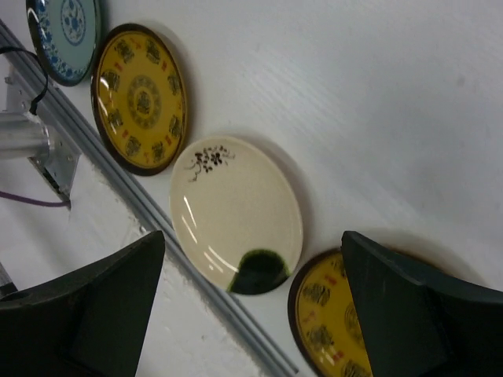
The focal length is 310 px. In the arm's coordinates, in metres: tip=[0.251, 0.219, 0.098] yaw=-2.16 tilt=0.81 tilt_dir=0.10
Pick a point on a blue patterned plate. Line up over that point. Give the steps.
Blue patterned plate: at (64, 27)
Where the gripper would land: (330, 191)
Offset right in the picture ≈ -0.338 m
Offset up in the picture ≈ 0.162 m
Picture right, in the arm's axes = (cos(yaw), sin(yaw)) = (cos(-2.16), sin(-2.16)) = (-0.556, -0.831)
Picture up, in the arm's axes = (-sin(yaw), cos(yaw)) = (0.831, -0.556)
Move = offset right × picture right + offset up × picture up = -0.338 × (-0.556, -0.831) + 0.162 × (0.831, -0.556) = (0.323, 0.191) m
Target = tip + move = (0.251, 0.219) + (0.323, 0.191) = (0.574, 0.410) m
Distance to move = √(0.323² + 0.191²) = 0.375 m
Lined up already (within 0.02 m)? 0.375 ≥ 0.02, so no
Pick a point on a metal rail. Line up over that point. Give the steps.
Metal rail: at (150, 213)
Where the gripper would land: (330, 191)
Offset right in the picture ≈ -0.220 m
Offset up in the picture ≈ -0.057 m
Picture right, in the arm's axes = (cos(yaw), sin(yaw)) = (cos(-2.16), sin(-2.16)) = (-0.556, -0.831)
Picture up, in the arm's axes = (-sin(yaw), cos(yaw)) = (0.831, -0.556)
Move = offset right × picture right + offset up × picture up = -0.220 × (-0.556, -0.831) + (-0.057) × (0.831, -0.556) = (0.075, 0.215) m
Target = tip + move = (0.251, 0.219) + (0.075, 0.215) = (0.326, 0.434) m
Distance to move = √(0.075² + 0.215²) = 0.228 m
Lined up already (within 0.02 m)? 0.228 ≥ 0.02, so no
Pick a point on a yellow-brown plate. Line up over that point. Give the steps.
Yellow-brown plate: at (142, 97)
Where the gripper would land: (330, 191)
Offset right in the picture ≈ -0.206 m
Offset up in the picture ≈ 0.075 m
Picture right, in the arm's axes = (cos(yaw), sin(yaw)) = (cos(-2.16), sin(-2.16)) = (-0.556, -0.831)
Picture up, in the arm's axes = (-sin(yaw), cos(yaw)) = (0.831, -0.556)
Move = offset right × picture right + offset up × picture up = -0.206 × (-0.556, -0.831) + 0.075 × (0.831, -0.556) = (0.177, 0.129) m
Target = tip + move = (0.251, 0.219) + (0.177, 0.129) = (0.428, 0.348) m
Distance to move = √(0.177² + 0.129²) = 0.219 m
Lined up already (within 0.02 m)? 0.219 ≥ 0.02, so no
